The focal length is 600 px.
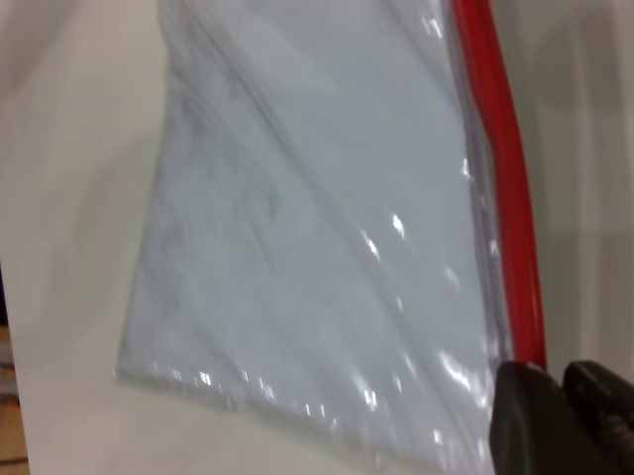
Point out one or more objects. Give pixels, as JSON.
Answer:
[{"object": "bag", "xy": [317, 248]}]

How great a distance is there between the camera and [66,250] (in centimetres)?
34.4

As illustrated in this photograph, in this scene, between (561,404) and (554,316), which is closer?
(561,404)

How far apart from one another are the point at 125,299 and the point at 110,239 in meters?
0.039

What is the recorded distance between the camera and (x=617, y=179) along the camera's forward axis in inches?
5.89

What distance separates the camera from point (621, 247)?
14.7 cm

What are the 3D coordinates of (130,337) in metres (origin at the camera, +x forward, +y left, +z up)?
(0.286, 0.086, -0.045)

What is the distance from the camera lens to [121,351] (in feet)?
0.953

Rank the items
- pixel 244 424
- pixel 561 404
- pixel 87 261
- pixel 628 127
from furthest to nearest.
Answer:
pixel 87 261
pixel 244 424
pixel 628 127
pixel 561 404

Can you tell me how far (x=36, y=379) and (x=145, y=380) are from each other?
0.101 meters

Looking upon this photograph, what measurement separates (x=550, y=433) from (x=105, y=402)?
0.242m

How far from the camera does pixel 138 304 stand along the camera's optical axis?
293 mm

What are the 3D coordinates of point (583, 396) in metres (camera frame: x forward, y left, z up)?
(0.109, -0.049, -0.028)

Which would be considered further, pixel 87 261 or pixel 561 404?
pixel 87 261

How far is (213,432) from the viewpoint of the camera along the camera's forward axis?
0.239 metres

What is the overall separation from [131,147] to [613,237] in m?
0.242

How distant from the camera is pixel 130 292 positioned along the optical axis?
0.295 m

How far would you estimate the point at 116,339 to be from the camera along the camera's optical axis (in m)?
0.295
